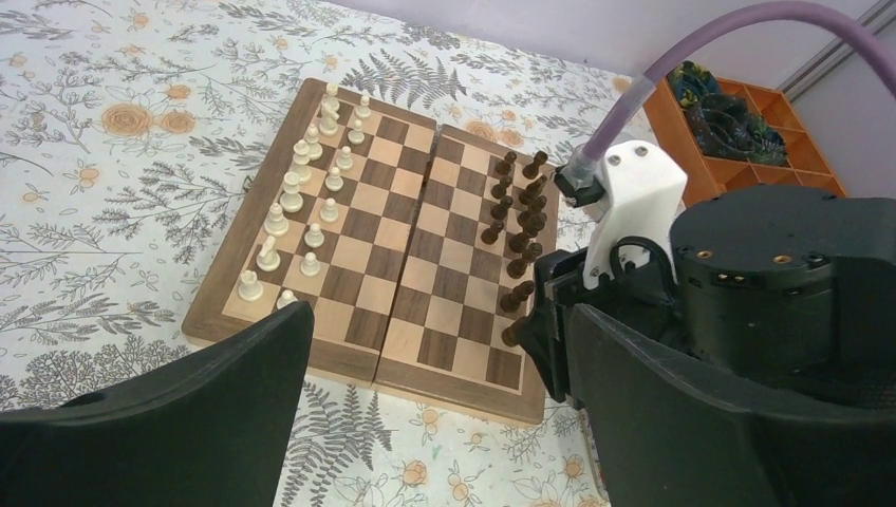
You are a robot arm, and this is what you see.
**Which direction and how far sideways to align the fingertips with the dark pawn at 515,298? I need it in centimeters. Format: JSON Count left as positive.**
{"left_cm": -5.8}

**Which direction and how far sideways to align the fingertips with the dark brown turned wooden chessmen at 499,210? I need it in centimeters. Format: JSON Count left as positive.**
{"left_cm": -5.0}

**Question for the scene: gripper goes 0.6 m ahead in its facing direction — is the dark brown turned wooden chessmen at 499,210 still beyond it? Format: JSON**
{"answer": false}

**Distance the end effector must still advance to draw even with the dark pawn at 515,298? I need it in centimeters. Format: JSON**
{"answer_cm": 14.6}

